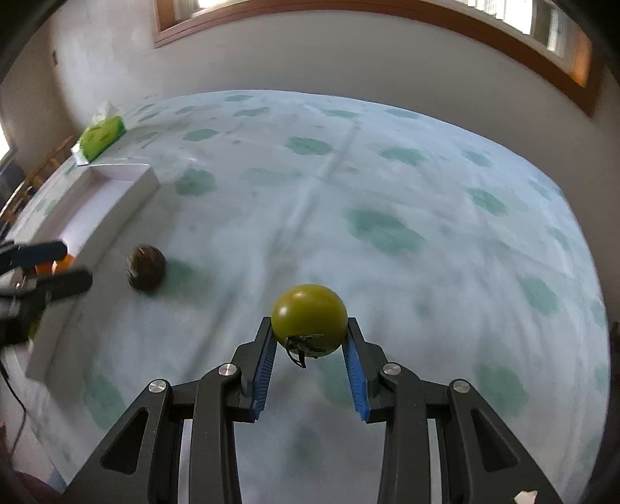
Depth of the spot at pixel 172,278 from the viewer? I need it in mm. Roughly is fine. 169
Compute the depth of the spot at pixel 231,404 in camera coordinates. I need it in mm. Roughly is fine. 64
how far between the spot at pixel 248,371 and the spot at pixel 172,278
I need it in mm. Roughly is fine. 131
